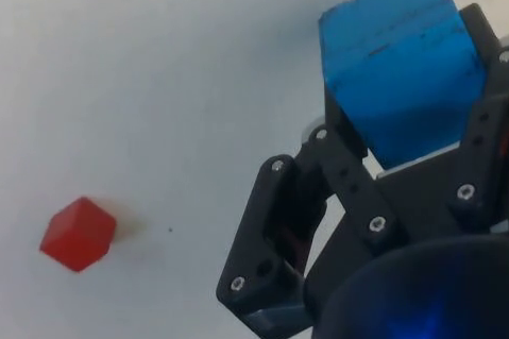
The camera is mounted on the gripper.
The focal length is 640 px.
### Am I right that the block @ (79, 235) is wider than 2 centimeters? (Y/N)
Y.

